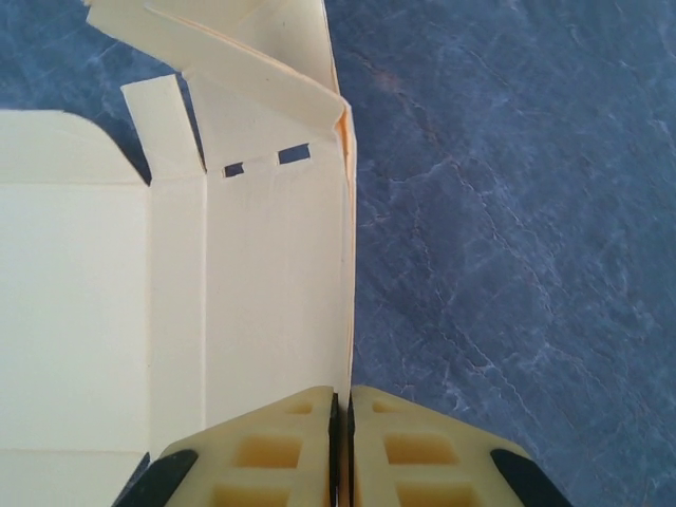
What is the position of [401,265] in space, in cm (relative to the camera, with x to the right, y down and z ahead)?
(3.8, 1.0, 26.1)

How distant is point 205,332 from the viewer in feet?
0.648

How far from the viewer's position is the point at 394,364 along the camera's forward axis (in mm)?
262

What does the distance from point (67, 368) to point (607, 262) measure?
0.346 metres

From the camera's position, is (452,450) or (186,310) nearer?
(452,450)

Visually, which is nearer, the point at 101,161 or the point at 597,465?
the point at 101,161

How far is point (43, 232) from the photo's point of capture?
0.688 ft

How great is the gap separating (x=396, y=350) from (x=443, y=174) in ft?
0.380

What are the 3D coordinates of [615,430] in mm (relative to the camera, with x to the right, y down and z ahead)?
(199, 131, 298)

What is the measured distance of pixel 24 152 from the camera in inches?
7.77

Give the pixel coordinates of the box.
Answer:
[243, 275]

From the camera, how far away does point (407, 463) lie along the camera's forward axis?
0.071 meters

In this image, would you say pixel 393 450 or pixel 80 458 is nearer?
pixel 393 450

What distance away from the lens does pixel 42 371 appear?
8.36 inches

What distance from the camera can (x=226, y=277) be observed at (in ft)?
0.605

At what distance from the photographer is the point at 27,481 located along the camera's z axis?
0.696ft

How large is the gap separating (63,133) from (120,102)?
41mm

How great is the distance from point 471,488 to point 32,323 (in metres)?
0.236
